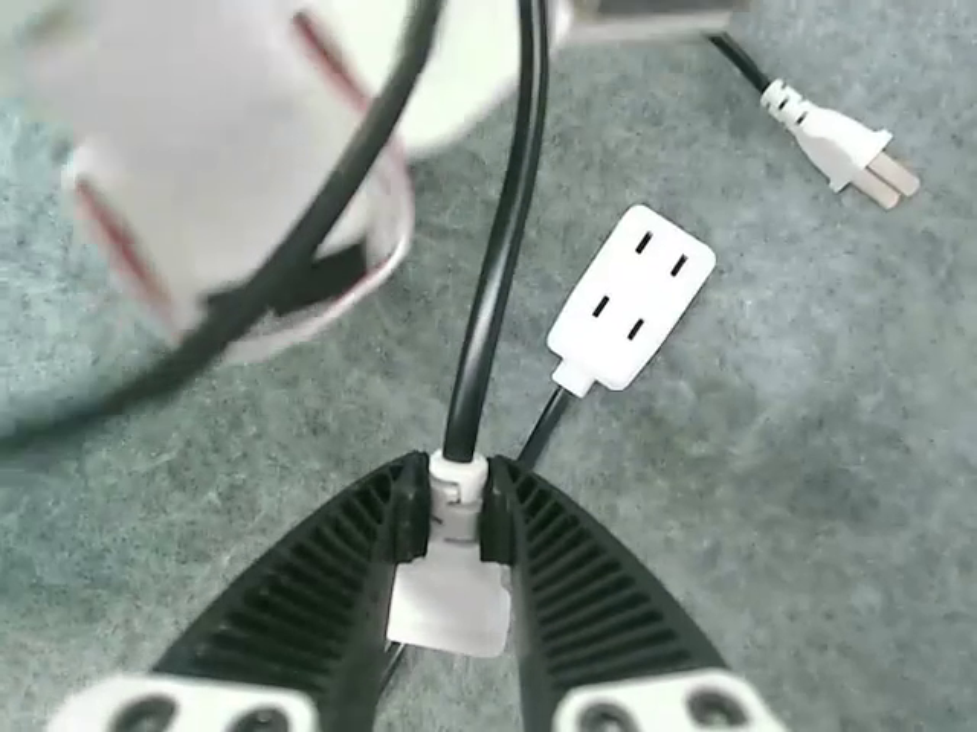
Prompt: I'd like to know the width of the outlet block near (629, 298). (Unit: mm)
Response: around 30 mm

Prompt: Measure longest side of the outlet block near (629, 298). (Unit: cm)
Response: around 5.7 cm

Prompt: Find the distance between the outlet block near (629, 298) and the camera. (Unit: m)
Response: around 0.199 m

